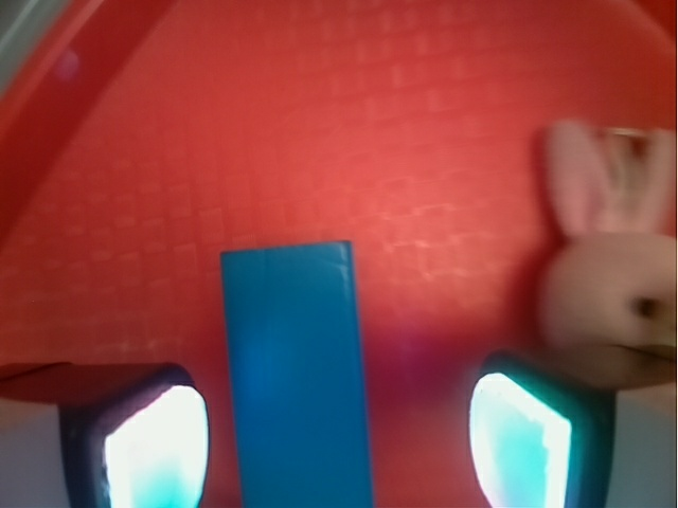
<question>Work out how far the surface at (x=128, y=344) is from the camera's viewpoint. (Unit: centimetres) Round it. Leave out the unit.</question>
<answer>11</answer>
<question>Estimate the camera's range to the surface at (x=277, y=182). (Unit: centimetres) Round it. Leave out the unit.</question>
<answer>11</answer>
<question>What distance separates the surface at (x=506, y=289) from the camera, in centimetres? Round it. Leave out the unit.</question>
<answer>10</answer>
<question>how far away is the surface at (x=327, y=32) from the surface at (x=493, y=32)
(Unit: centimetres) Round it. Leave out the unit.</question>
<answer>5</answer>
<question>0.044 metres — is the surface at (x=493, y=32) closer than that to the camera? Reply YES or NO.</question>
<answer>NO</answer>
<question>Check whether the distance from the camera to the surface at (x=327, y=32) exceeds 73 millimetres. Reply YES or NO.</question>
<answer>YES</answer>
